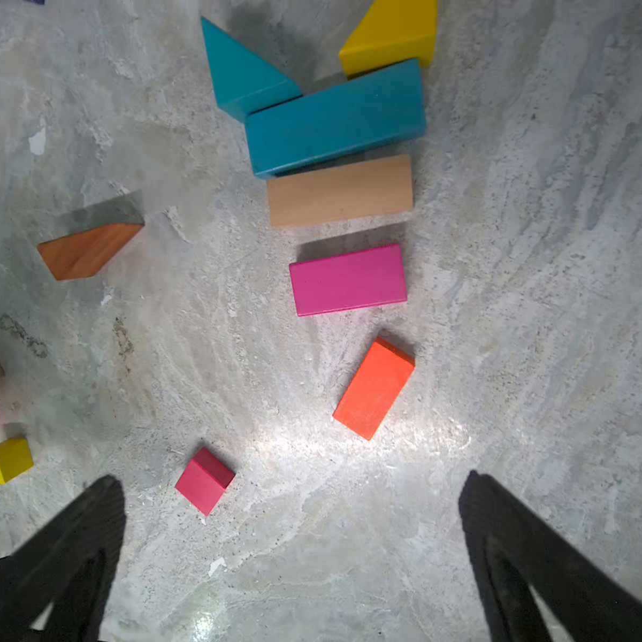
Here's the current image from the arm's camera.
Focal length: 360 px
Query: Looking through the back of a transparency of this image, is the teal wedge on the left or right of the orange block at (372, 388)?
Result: right
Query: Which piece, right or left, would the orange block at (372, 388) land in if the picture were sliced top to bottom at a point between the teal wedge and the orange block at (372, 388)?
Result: right
